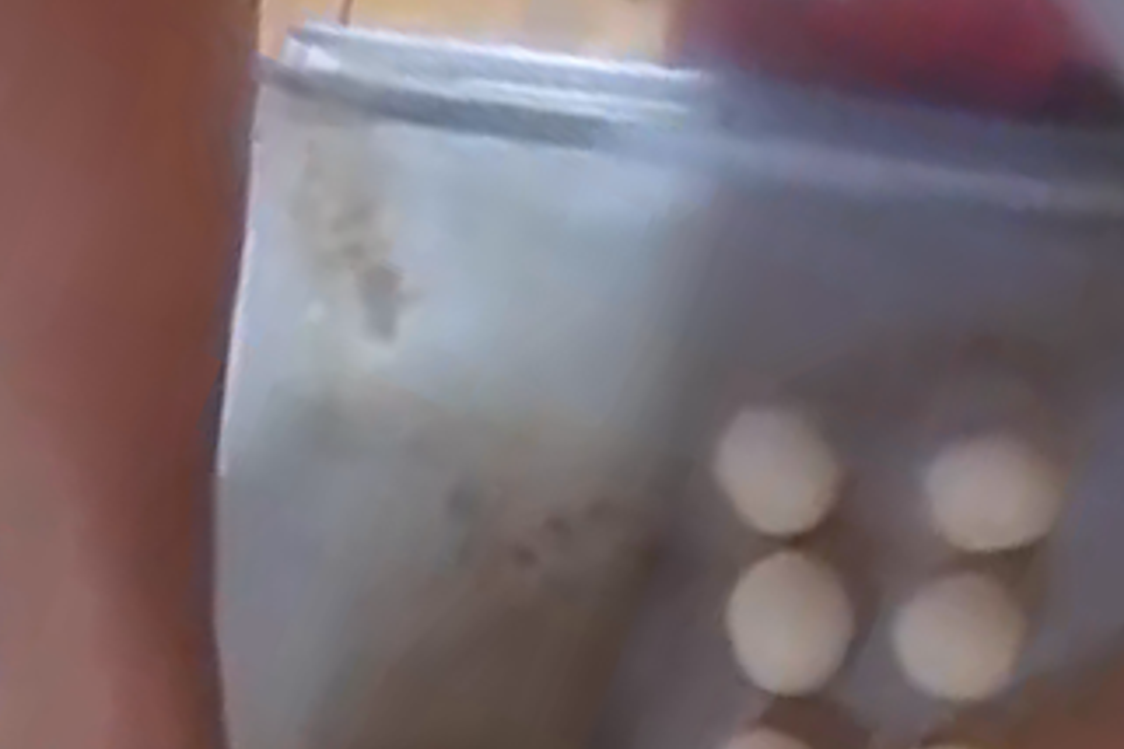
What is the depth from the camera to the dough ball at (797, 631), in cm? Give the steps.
Opposite edges: (789, 550), (789, 695)
Physical span parallel to the image plane ~ 4.3 cm
Span in the image = 695 - 550 = 145 px
Focal length ~ 1970 px
Distance = focal length * physical span / span in the image = 1970 * 4.3 / 145 = 58.4 cm
